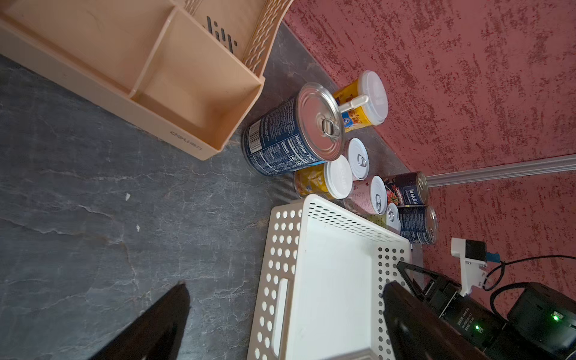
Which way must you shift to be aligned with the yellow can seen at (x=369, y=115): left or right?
My answer: right.
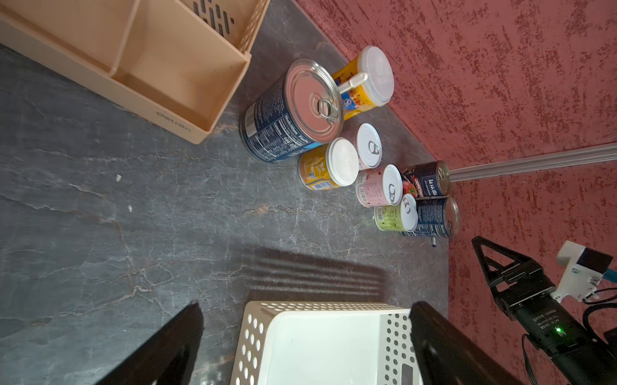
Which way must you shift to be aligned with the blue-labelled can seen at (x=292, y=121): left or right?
My answer: left.
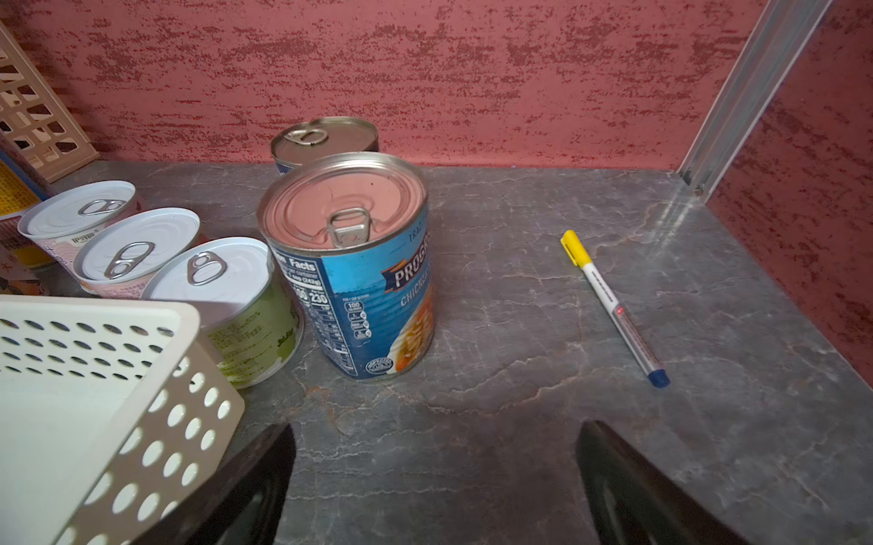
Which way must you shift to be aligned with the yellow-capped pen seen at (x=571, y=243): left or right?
My answer: right.
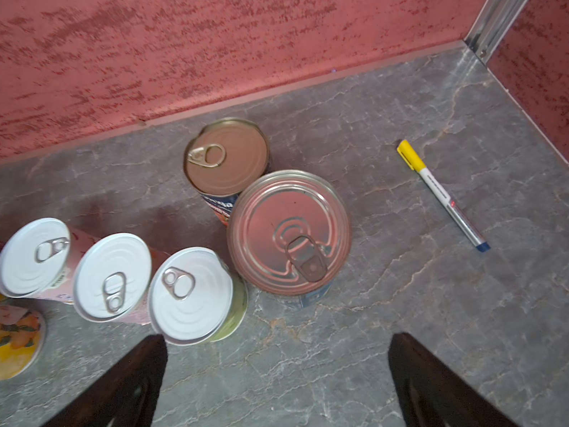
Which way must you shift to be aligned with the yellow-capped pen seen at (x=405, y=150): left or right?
My answer: right.
